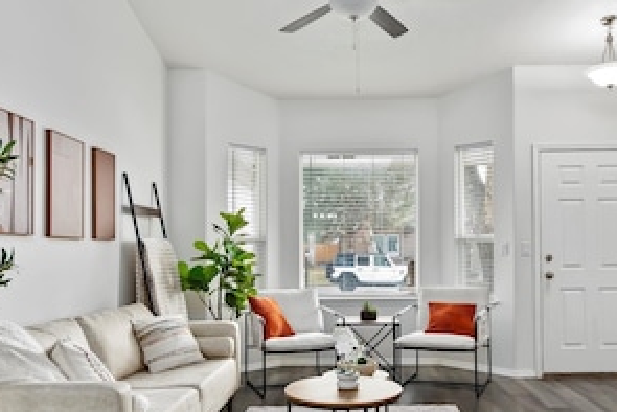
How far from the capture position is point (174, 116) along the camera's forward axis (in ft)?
19.0

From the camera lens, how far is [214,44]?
528cm

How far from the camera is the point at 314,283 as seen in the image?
634 centimetres

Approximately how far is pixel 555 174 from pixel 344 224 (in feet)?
7.17

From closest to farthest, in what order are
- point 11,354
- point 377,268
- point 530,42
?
point 11,354 < point 530,42 < point 377,268

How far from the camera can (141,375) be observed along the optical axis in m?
3.84

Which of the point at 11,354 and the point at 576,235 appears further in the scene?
the point at 576,235

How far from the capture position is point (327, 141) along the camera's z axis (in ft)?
21.1

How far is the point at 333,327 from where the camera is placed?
586 cm

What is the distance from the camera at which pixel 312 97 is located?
6444 mm

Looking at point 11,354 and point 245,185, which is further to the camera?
point 245,185

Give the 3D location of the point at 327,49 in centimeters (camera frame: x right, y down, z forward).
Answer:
(18, -133, 522)

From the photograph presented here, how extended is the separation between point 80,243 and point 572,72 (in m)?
4.45

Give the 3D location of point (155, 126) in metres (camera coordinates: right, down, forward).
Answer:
(-1.33, -0.69, 5.45)

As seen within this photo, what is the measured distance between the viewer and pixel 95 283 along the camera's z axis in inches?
165

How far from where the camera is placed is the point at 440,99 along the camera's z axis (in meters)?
6.34

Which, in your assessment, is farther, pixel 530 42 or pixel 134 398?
pixel 530 42

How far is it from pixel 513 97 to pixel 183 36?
9.83 feet

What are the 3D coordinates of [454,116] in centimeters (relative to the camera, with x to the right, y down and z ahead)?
(154, -92, 615)

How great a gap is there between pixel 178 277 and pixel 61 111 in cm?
184

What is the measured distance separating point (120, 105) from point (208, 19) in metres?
0.97

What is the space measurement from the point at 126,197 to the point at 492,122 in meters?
3.43

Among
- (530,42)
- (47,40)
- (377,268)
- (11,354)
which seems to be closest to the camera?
(11,354)
